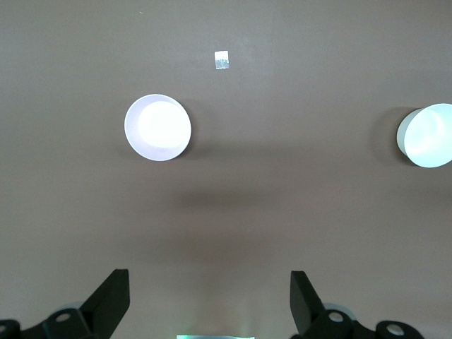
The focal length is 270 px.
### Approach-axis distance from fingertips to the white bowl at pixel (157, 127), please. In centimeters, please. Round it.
Roughly 38 cm.

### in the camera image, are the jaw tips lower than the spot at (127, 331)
No.

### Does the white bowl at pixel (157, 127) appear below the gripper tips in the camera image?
No.

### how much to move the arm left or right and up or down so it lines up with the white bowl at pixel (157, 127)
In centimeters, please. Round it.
It needs 13 cm left and 12 cm up.

